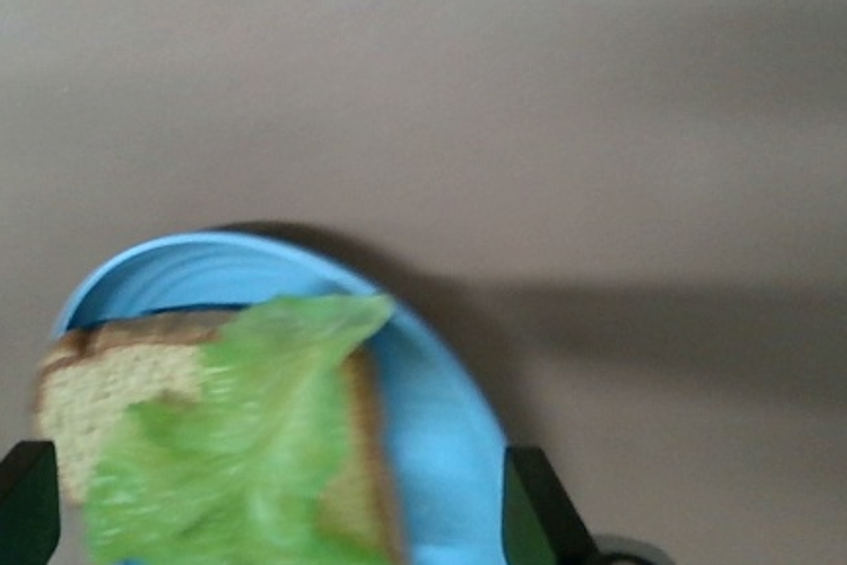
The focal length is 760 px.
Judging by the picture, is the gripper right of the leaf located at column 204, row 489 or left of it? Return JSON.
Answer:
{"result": "right"}
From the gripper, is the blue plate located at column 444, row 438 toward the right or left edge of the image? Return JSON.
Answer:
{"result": "right"}
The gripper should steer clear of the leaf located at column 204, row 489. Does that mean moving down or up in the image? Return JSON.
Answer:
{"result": "up"}
